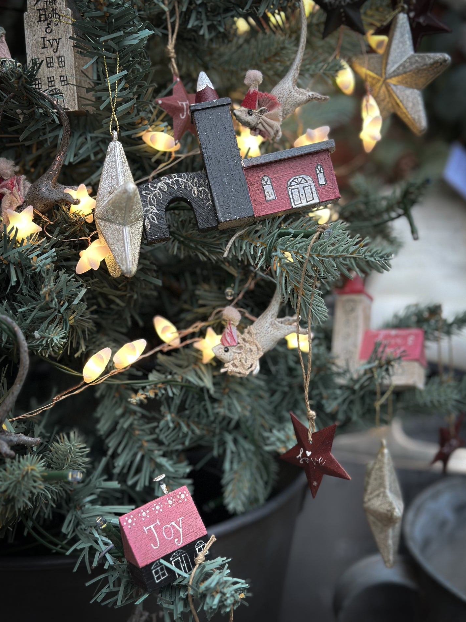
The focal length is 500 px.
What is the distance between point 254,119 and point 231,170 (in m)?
0.06

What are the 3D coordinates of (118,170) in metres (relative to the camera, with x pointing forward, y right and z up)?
(0.31, -0.07, 0.09)

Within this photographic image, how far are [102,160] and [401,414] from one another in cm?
41

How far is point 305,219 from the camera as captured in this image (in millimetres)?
364

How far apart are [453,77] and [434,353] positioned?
53 centimetres

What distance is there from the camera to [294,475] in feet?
1.80

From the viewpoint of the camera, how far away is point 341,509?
0.84 metres

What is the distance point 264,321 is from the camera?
39 centimetres

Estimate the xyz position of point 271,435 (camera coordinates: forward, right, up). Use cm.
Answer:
(44, 3, -11)

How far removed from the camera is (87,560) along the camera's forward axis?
1.08 ft

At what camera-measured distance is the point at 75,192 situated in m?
0.34

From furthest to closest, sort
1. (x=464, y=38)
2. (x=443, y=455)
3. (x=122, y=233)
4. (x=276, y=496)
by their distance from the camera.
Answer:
(x=464, y=38) → (x=443, y=455) → (x=276, y=496) → (x=122, y=233)

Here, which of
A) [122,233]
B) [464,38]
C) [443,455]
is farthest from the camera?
[464,38]

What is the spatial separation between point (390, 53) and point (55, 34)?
10.8 inches

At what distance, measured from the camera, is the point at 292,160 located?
34 centimetres

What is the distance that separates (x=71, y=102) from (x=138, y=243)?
124 mm

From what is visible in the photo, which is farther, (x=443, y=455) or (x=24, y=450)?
(x=443, y=455)

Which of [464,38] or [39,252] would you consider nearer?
[39,252]

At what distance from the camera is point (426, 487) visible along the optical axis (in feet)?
2.67

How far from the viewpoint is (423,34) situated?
458 mm

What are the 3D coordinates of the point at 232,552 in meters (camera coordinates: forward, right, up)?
(0.43, 0.00, -0.21)

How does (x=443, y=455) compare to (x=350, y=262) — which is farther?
(x=443, y=455)

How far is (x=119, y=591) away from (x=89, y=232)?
9.4 inches
